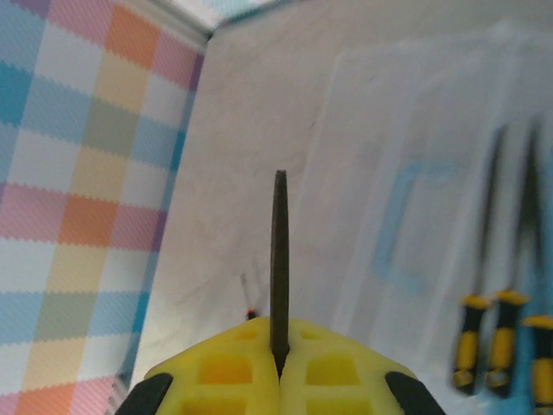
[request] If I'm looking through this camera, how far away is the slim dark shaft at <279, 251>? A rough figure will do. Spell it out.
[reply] eight centimetres
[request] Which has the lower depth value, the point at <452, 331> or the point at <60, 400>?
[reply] the point at <452, 331>
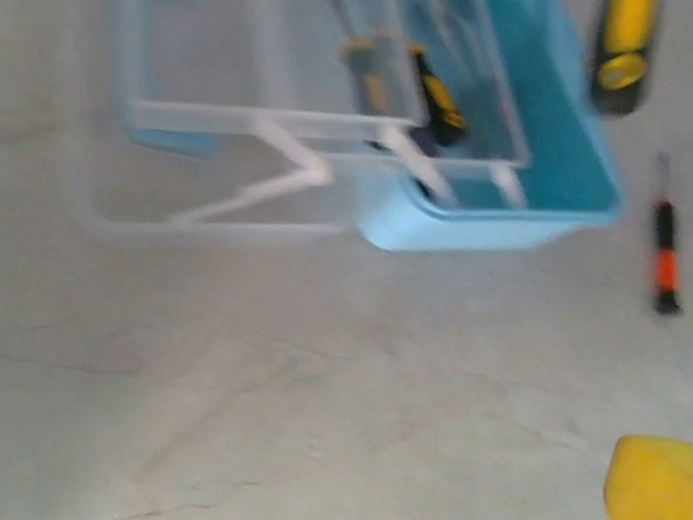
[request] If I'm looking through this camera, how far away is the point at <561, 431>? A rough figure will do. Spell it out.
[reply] forty-one centimetres
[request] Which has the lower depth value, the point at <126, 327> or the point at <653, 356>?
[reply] the point at <126, 327>
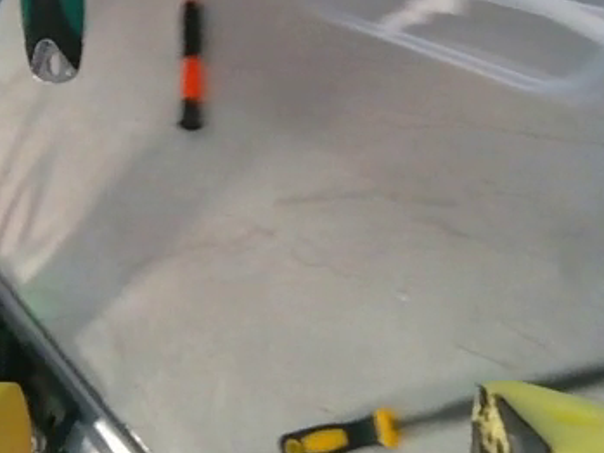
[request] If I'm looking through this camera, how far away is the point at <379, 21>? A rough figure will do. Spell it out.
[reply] thirty-seven centimetres
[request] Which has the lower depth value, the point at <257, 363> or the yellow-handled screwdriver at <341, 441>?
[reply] the yellow-handled screwdriver at <341, 441>
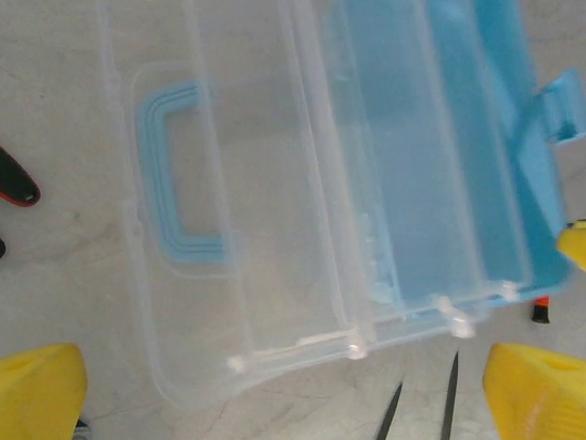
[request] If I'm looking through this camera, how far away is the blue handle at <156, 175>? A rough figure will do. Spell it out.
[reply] twenty-nine centimetres
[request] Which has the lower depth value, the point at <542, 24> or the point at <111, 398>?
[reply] the point at <111, 398>
